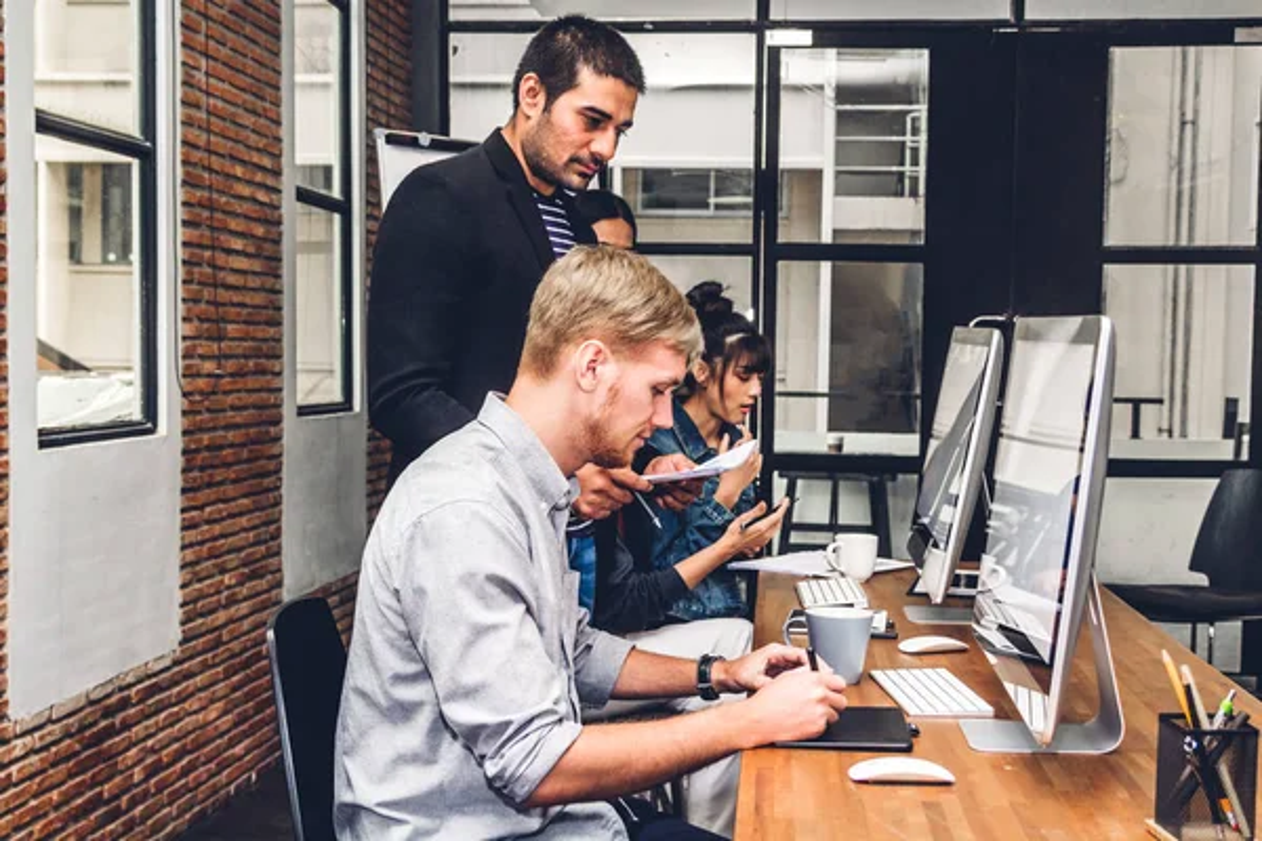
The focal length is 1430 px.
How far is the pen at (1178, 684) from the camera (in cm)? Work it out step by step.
Opposite edges: (1165, 649), (1194, 727)
Actual size parallel to the image plane ≈ 8.8 cm
Apparent size = √((1194 − 1165)² + (727 − 649)²) = 83 px
Distance from the camera = focal length × actual size ÷ apparent size = 1430 × 8.8 ÷ 83 = 151.6 cm
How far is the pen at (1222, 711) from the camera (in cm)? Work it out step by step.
Opposite edges: (1236, 689), (1215, 729)
Actual size parallel to the image plane ≈ 4.7 cm
Apparent size = √((1236 − 1215)² + (729 − 689)²) = 45 px
Distance from the camera = focal length × actual size ÷ apparent size = 1430 × 4.7 ÷ 45 = 149.4 cm
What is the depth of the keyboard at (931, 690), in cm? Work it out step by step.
Opposite edges: (870, 671), (993, 716)
Actual size parallel to the image plane ≈ 19.8 cm
Apparent size = √((993 − 870)² + (716 − 671)²) = 131 px
Distance from the camera = focal length × actual size ÷ apparent size = 1430 × 19.8 ÷ 131 = 216.1 cm
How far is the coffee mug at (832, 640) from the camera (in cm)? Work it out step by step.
Opposite edges: (848, 606), (848, 684)
Actual size parallel to the image plane ≈ 11.8 cm
Apparent size = 684 − 606 = 78 px
Distance from the camera = focal length × actual size ÷ apparent size = 1430 × 11.8 ÷ 78 = 216.3 cm
